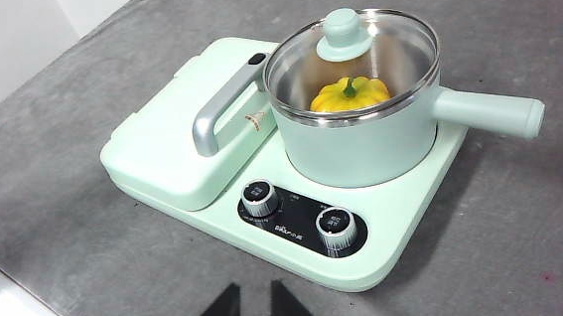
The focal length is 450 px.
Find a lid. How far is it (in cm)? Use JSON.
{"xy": [387, 45], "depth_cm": 43.0}
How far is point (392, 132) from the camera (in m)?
0.38
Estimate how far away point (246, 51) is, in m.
0.57
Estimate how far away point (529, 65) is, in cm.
54.9
